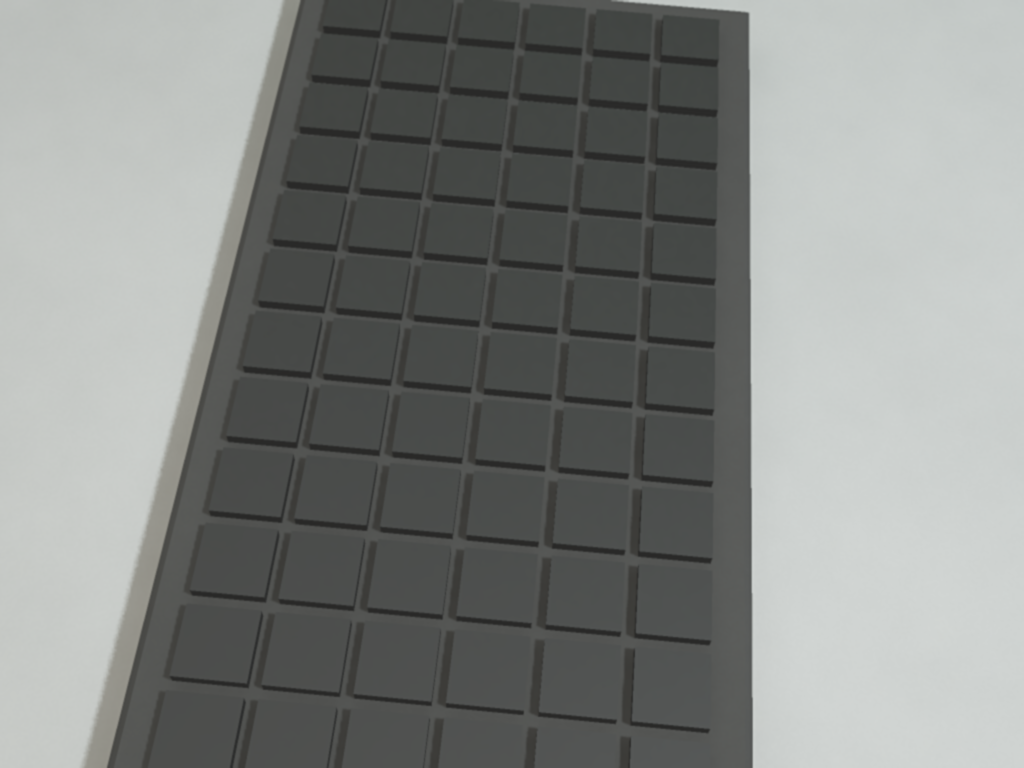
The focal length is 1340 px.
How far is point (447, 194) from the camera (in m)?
0.34
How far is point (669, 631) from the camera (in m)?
0.28
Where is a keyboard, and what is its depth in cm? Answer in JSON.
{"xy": [474, 407], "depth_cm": 31.4}
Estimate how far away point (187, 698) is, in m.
0.27
